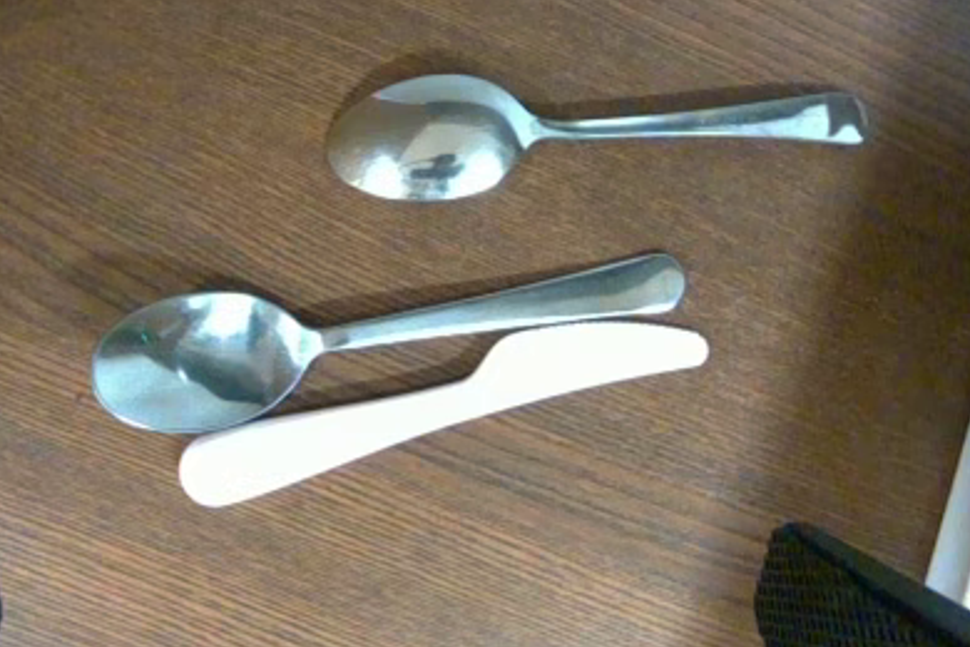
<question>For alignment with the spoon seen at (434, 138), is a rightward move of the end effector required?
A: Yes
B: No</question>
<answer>A</answer>
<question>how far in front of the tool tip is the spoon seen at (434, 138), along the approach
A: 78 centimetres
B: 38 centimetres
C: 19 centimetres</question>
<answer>C</answer>
